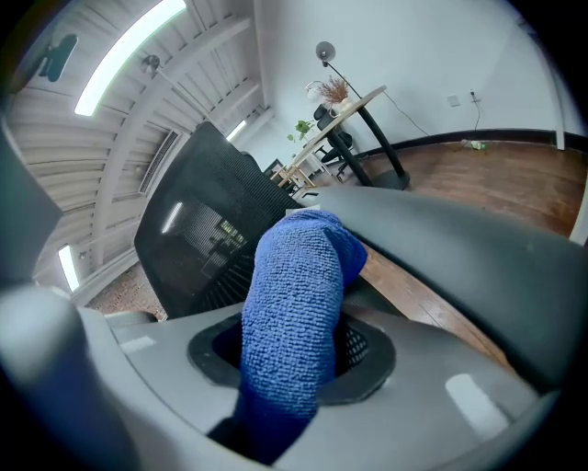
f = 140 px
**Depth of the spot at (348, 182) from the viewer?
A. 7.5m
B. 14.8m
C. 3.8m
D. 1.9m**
D. 1.9m

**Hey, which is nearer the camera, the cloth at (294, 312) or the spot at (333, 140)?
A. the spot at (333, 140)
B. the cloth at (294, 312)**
B. the cloth at (294, 312)

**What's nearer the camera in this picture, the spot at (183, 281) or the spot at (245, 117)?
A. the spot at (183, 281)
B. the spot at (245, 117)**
A. the spot at (183, 281)

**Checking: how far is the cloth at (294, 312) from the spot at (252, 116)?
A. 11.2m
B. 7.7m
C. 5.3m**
C. 5.3m

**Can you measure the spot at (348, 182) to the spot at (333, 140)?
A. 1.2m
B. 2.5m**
A. 1.2m

